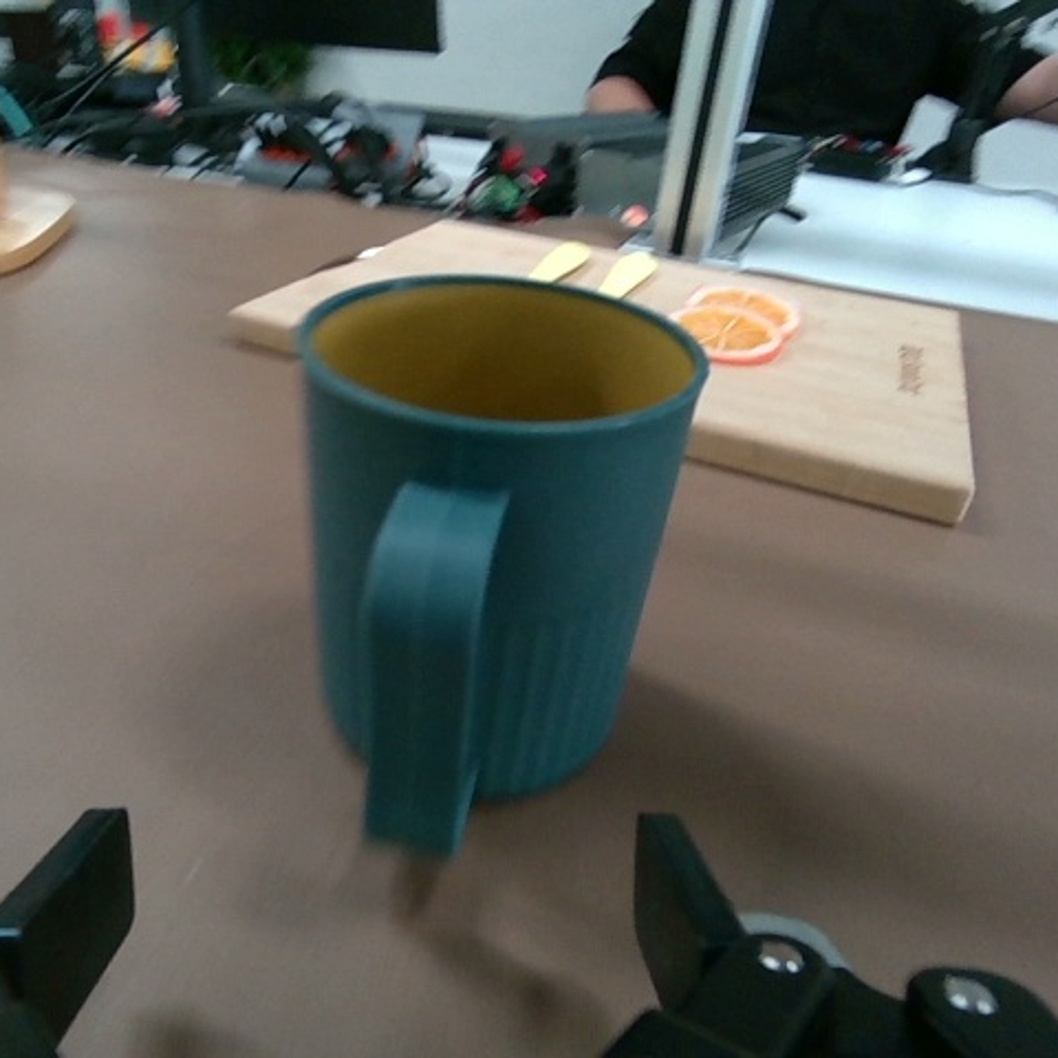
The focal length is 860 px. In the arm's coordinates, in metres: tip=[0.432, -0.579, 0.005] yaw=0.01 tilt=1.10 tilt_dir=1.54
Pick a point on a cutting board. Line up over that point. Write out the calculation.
Cutting board: pixel (858, 417)
Where the gripper would land: (383, 861)
Gap right in the picture ≈ 0.186 m
Gap up in the picture ≈ 0.216 m
Picture right, in the arm's axes = (cos(yaw), sin(yaw)) = (cos(0.01), sin(0.01)) = (1.000, 0.010)
Picture up, in the arm's axes = (-sin(yaw), cos(yaw)) = (-0.010, 1.000)
Move = gap right × picture right + gap up × picture up = 0.186 × (1.000, 0.010) + 0.216 × (-0.010, 1.000) = (0.184, 0.218) m
Target = tip + move = (0.432, -0.579) + (0.184, 0.218) = (0.616, -0.361) m
Distance to move = √(0.184² + 0.218²) = 0.285 m
Already lined up (within 0.02 m)? 0.285 ≥ 0.02, so no
